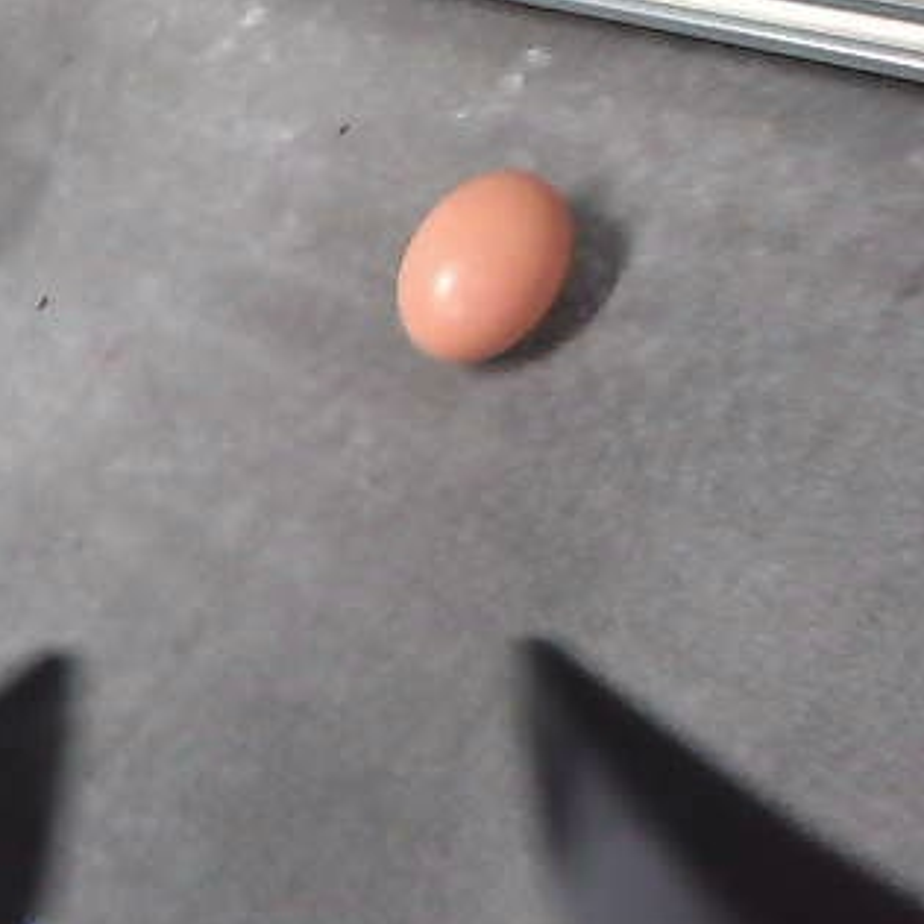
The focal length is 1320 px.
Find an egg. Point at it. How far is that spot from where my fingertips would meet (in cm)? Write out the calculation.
Where the fingertips would meet: pixel (303, 686), depth ≈ 12.3 cm
Egg: pixel (488, 256), depth ≈ 35.0 cm
Forward = object depth - fingertip depth = 35.0 - 12.3 = 22.7 cm
Right of the fingertips ≈ 5.1 cm
Down from the fingertips ≈ -5.9 cm
Total distance = √(forward² + right² + down²) = √(22.7² + 5.1² + (-5.9)²) = 24.0 cm
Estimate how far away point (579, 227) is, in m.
0.388
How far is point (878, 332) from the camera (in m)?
0.333
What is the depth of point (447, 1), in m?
0.461
